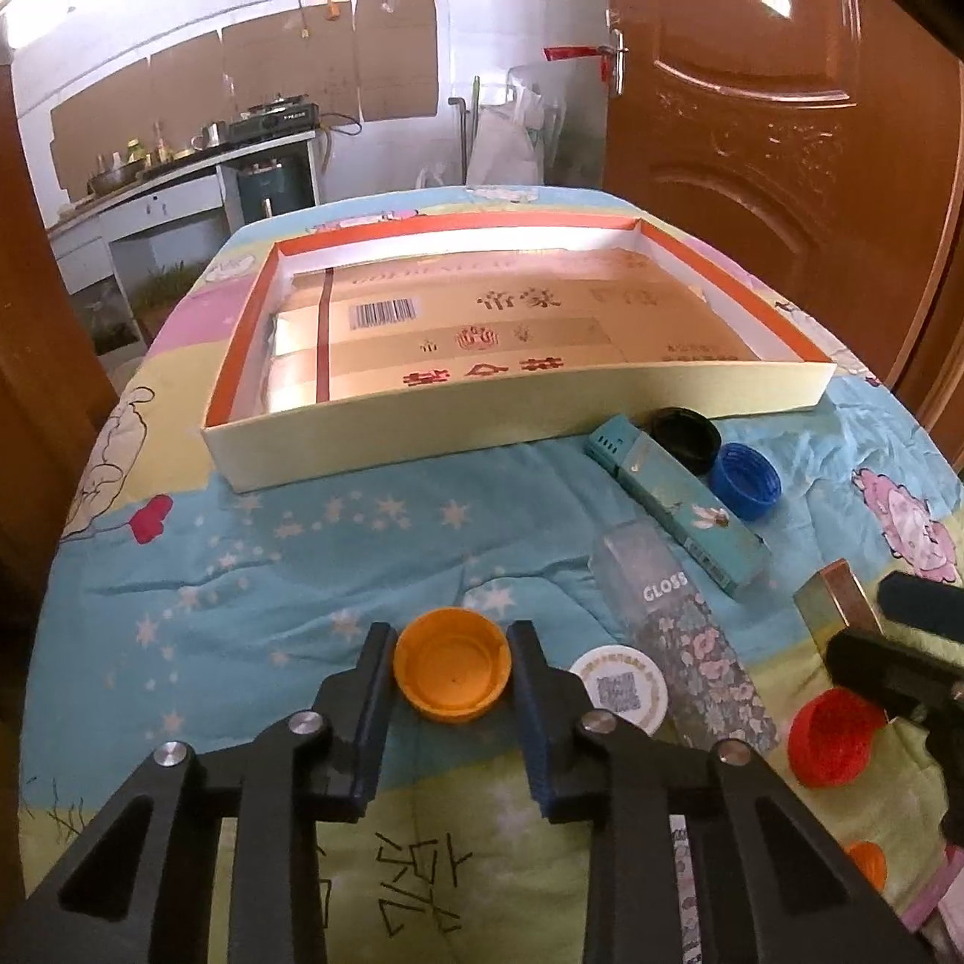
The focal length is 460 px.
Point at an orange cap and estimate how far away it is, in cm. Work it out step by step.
Position in the image: (450, 666)
Edges: (433, 721), (470, 609)
Size in the image = sqrt((470 - 433)**2 + (721 - 609)**2) = 118 px
Actual size ~ 3.0 cm
Distance = focal length * actual size / size in the image = 460 * 3.0 / 118 = 11.7 cm
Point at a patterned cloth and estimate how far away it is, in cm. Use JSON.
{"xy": [279, 564], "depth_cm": 14.3}
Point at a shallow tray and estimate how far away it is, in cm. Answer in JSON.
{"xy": [495, 434], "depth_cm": 16.9}
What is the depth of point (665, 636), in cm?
10.8
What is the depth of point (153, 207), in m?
1.04
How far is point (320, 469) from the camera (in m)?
0.16
